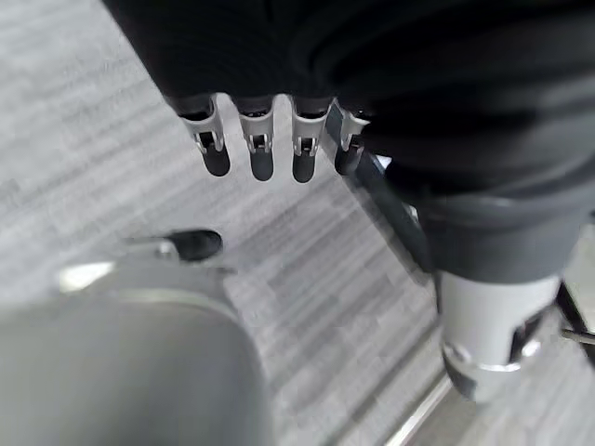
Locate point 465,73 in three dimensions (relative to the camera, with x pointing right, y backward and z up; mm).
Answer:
(25, -45, 25)

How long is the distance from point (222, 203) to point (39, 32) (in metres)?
0.46

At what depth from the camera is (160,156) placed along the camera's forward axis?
57.9 centimetres

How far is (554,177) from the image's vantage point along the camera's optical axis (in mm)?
51

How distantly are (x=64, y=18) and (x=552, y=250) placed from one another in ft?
2.71

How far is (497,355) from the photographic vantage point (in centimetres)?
8.5

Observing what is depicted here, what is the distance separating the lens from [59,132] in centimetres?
52.8

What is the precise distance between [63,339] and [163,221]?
0.43 metres

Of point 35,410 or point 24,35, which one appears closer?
point 35,410

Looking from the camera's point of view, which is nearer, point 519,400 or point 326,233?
point 326,233

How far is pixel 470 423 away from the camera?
2.482ft

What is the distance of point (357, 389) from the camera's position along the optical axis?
666 millimetres

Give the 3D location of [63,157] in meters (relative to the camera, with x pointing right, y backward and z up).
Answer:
(-0.437, -0.527, 0.149)

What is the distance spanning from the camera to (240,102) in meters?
0.11

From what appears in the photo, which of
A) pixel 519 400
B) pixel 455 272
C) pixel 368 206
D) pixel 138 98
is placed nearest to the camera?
pixel 455 272

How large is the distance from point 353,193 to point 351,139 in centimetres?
59.1

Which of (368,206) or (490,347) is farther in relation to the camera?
(368,206)

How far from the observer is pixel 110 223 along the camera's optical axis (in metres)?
0.54

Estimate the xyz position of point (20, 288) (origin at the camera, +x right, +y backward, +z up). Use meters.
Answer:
(-0.481, -0.489, -0.084)

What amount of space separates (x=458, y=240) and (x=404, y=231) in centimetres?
66.3

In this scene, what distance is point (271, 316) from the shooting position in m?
0.62

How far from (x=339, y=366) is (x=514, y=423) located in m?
0.58

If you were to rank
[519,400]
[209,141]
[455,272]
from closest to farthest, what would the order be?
1. [455,272]
2. [209,141]
3. [519,400]
